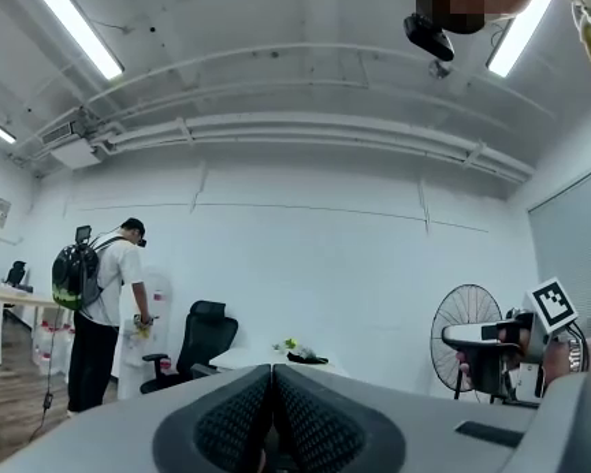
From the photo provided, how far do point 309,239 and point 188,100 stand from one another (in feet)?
7.91

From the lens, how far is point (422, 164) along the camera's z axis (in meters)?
2.76

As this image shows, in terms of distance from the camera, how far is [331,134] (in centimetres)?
220.7

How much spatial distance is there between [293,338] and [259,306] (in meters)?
0.48

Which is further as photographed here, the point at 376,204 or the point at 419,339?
the point at 376,204

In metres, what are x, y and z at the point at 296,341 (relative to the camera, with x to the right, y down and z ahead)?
(0.022, 1.046, 1.902)

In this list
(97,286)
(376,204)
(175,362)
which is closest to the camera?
(97,286)

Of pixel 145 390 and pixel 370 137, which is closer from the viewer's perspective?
pixel 145 390

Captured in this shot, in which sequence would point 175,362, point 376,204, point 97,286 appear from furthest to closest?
1. point 376,204
2. point 175,362
3. point 97,286

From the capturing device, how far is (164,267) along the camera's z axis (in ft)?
7.14

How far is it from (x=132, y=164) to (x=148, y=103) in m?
1.13

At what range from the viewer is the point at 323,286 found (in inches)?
83.33

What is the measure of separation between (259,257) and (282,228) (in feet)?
1.39

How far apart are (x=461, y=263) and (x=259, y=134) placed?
287.6 cm

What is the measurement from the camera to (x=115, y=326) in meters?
1.19

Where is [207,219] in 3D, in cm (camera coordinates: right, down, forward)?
(-107.8, -23.0, 240.9)

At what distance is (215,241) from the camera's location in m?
2.30

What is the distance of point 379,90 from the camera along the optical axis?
2345 millimetres

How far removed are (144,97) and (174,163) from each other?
4.042ft

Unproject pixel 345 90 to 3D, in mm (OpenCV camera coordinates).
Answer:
(687, -1946, 2508)

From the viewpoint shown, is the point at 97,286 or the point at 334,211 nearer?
the point at 97,286

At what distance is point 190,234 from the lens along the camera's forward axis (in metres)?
2.33

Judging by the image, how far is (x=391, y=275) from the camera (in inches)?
85.33
